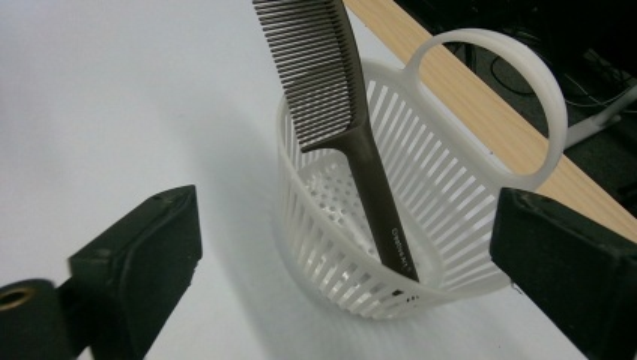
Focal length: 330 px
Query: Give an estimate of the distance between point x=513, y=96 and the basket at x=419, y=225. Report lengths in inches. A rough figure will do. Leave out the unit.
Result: 56
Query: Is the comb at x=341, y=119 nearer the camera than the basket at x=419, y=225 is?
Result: Yes
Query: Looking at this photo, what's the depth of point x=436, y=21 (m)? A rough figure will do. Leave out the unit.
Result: 1.51
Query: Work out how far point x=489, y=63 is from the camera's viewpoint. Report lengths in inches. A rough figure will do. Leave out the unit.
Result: 57
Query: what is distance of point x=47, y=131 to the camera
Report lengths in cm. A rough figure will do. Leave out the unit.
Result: 24
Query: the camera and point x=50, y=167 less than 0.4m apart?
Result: Yes
